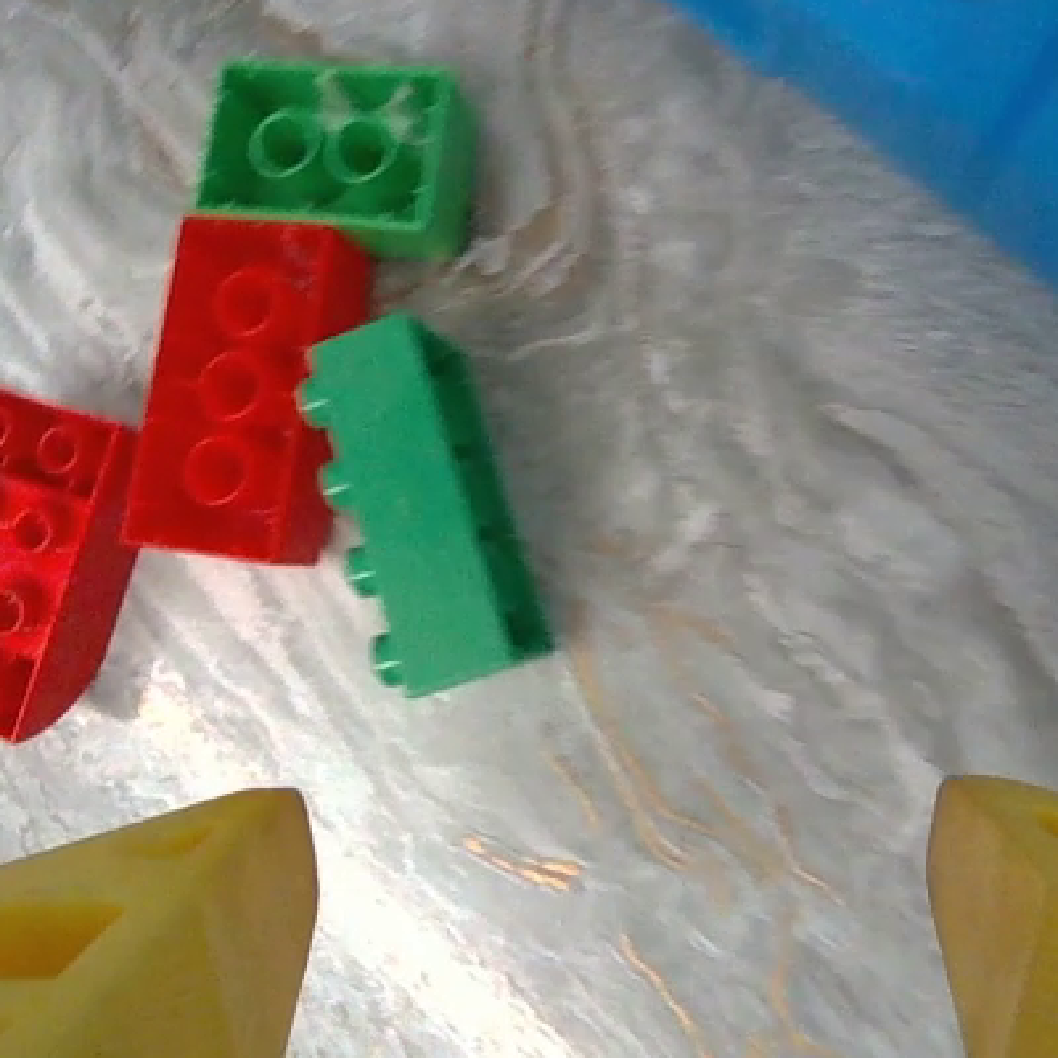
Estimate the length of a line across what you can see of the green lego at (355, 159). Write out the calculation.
Real span ≈ 5.1 cm
Endpoints: (205, 154), (472, 163)
Span in the image = √((472 − 205)² + (163 − 154)²) = 267 px
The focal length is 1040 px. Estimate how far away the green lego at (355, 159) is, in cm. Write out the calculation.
Distance from the camera = focal length × real span / span in the image = 1040 × 5.1 / 267 = 19.9 cm
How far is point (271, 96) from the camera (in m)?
0.205
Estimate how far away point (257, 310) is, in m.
0.198
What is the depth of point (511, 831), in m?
0.194
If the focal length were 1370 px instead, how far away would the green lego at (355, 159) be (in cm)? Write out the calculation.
Distance from the camera = focal length × real span / span in the image = 1370 × 5.1 / 267 = 26.2 cm
